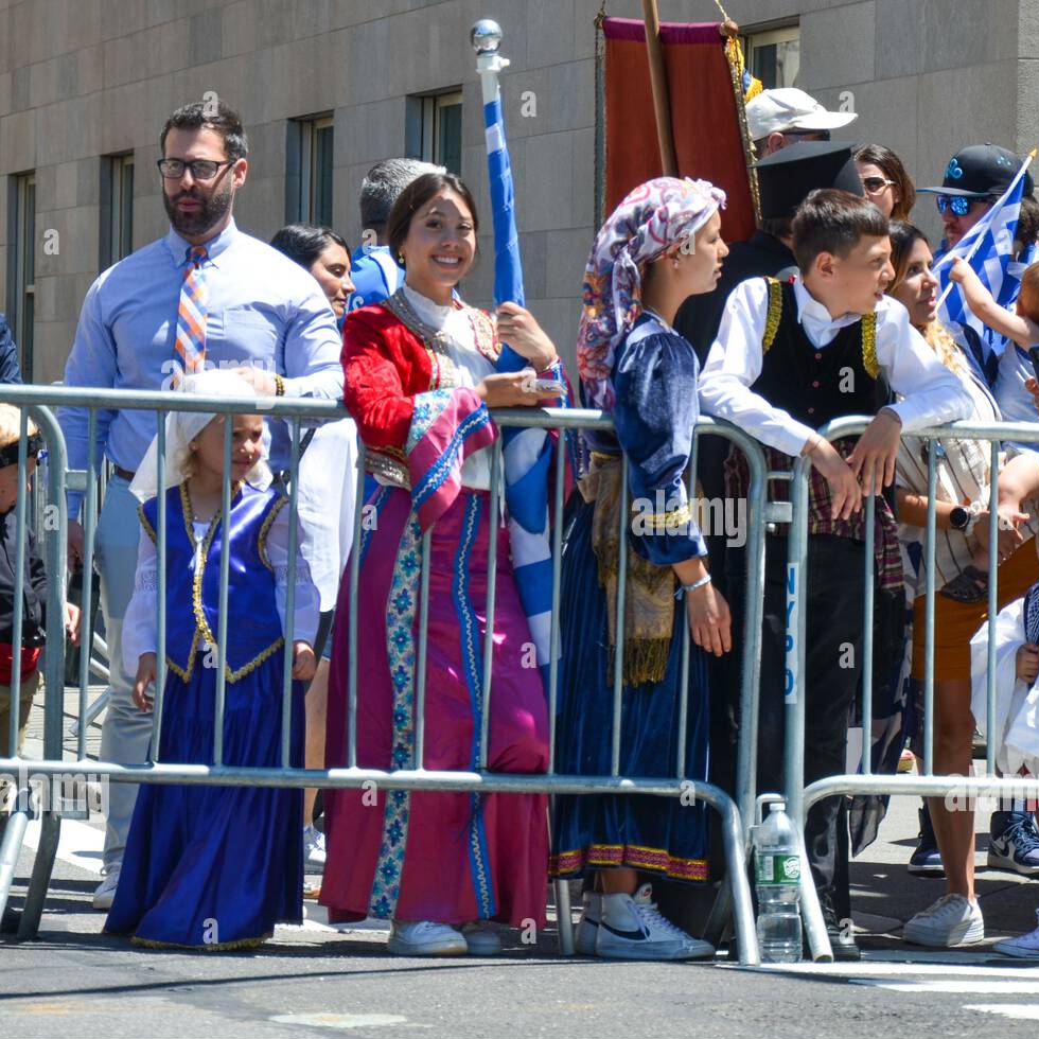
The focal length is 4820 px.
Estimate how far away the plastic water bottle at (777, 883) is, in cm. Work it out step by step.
Opposite edges: (772, 802), (782, 964)
Physical size ≈ 39.7 cm
Apparent size = sqrt((782 - 772)^2 + (964 - 802)^2) = 162 px
Depth = focal length * physical size / apparent size = 4820 * 39.7 / 162 = 1181.2 cm
